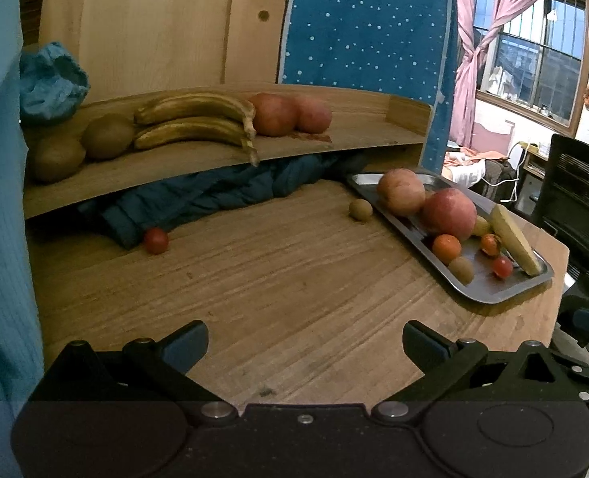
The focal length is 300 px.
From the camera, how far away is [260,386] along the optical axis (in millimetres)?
169

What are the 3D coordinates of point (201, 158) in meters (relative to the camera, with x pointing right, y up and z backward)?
(-0.101, 0.087, -0.307)

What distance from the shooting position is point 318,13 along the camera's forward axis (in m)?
0.400

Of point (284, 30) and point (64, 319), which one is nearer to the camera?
point (64, 319)

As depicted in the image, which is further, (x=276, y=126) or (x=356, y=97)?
(x=356, y=97)

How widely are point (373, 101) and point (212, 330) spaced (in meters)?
0.558

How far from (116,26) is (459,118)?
269.6 centimetres

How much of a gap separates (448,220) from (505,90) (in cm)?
261.3

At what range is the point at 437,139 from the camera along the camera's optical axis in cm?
69.4

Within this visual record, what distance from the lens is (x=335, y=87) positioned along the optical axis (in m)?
0.530

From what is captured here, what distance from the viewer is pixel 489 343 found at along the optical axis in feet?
0.677

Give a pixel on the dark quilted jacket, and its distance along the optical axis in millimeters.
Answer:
[205, 198], 324 millimeters

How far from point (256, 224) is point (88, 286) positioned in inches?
7.45

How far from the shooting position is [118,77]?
0.296 m

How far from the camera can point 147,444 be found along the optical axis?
4.2 cm

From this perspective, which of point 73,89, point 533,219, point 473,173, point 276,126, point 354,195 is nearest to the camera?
point 73,89

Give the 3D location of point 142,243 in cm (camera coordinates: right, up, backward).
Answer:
(-15.4, -0.4, -27.9)

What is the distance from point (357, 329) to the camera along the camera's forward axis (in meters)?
0.218
